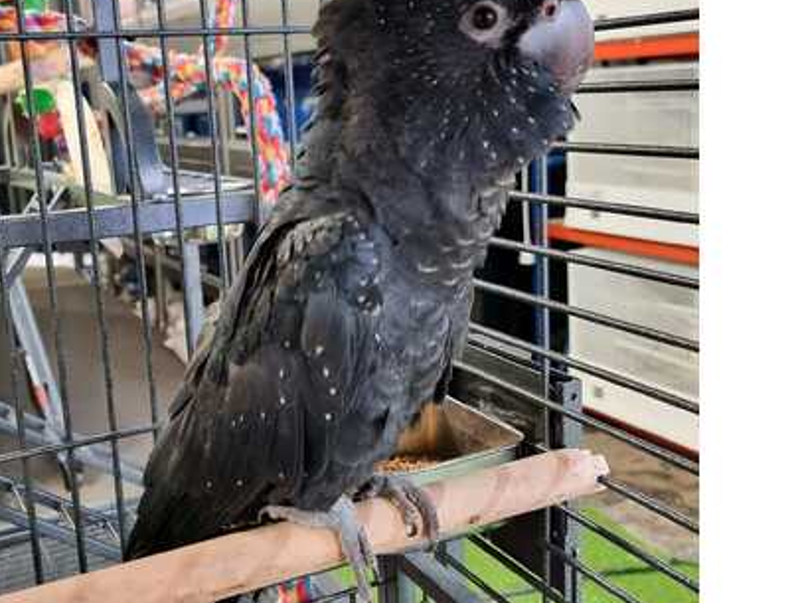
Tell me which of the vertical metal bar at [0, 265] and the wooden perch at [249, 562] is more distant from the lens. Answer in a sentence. Given the vertical metal bar at [0, 265] and the wooden perch at [249, 562], the farther one from the lens is the vertical metal bar.
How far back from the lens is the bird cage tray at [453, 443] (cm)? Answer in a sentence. In camera coordinates, the bird cage tray at [453, 443] has a depth of 76.8 cm.
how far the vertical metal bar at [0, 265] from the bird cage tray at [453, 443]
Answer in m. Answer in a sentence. Taking depth into account, the vertical metal bar at [0, 265] and the bird cage tray at [453, 443] are 0.316 m apart.
